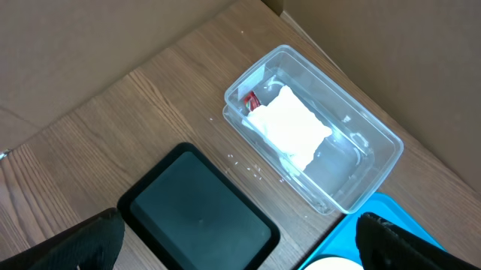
the black tray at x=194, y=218 lateral position vs fingertips	Left 3.7 inches.
tool tip to the black tray along axis	11.4 inches.
